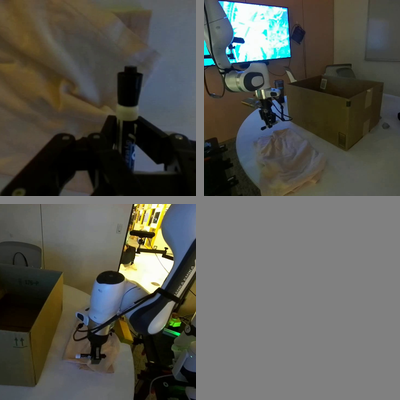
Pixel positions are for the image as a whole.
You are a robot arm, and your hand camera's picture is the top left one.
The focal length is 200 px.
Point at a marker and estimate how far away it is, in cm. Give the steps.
Position in the image: (130, 89)
Opposite edges: (116, 116), (137, 118)
Span in the image = √((137 − 116)² + (118 − 116)²) = 21 px
True span ≈ 1.6 cm
Distance = focal length × true span ÷ span in the image = 200 × 1.6 ÷ 21 = 15.2 cm
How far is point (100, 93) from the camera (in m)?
0.229
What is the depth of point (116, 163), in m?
0.090
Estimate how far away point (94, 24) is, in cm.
20.4
